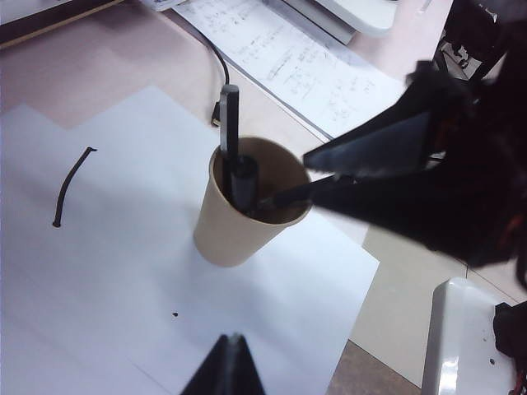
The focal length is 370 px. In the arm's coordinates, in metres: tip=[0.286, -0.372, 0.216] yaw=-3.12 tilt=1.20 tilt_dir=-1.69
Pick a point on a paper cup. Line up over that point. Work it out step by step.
Paper cup: pixel (239, 234)
Going straight down, the gripper lands: below the image
Error right in the image ~ 0.026 m
Error up in the image ~ 0.105 m
Image right, in the arm's axes = (cos(yaw), sin(yaw)) = (cos(-3.12), sin(-3.12)) = (-1.000, -0.022)
Image up, in the arm's axes = (-sin(yaw), cos(yaw)) = (0.022, -1.000)
Move = error right * image right + error up * image up = 0.026 * (-1.000, -0.022) + 0.105 * (0.022, -1.000) = (-0.024, -0.106) m
Goal = tip + move = (0.286, -0.372) + (-0.024, -0.106) = (0.262, -0.478) m
Length of the move = sqrt((-0.024)**2 + (-0.106)**2) = 0.109 m
Lined up to begin with (within 0.02 m)? 0.109 >= 0.02, so no
